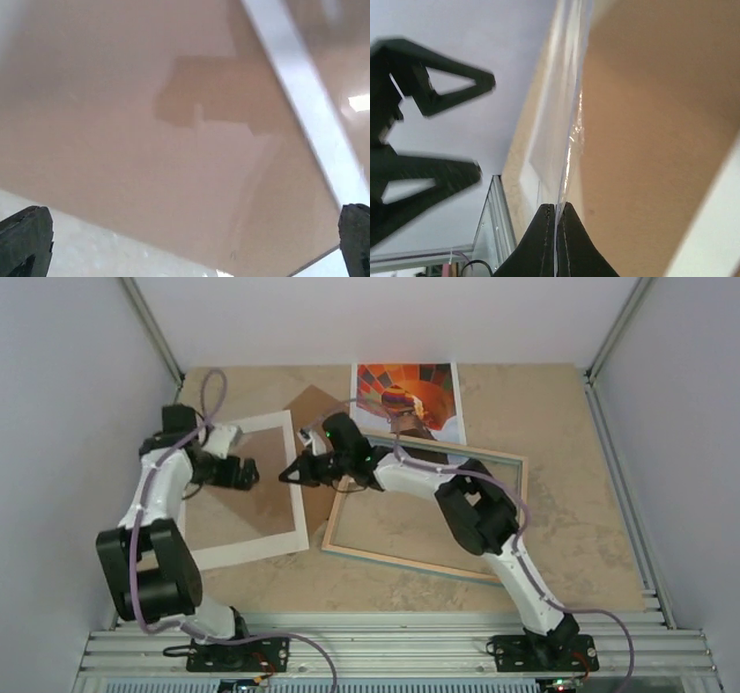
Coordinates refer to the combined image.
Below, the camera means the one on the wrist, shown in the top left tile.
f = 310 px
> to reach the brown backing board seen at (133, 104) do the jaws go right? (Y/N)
N
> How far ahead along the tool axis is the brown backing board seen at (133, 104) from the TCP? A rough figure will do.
The brown backing board seen at (133, 104) is 4 in ahead.
